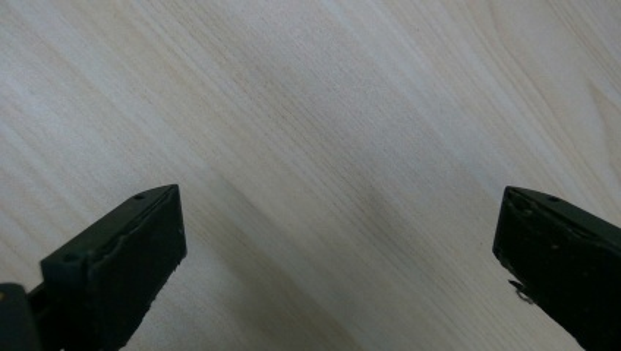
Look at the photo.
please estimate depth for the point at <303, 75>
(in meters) Relative to the camera, the point at <303, 75> sits at a depth of 0.120 meters.
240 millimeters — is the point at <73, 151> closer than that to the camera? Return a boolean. True
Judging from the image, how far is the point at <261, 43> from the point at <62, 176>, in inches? Going straight from the point at <261, 43> to the point at <62, 176> covers 3.3 inches.
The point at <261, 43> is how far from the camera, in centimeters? The point at <261, 43> sits 11.7 centimeters from the camera.
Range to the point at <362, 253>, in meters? From the lens, the point at <362, 253> is about 0.125 meters away.
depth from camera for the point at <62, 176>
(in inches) The camera is separated from the point at <62, 176> by 4.2 inches.
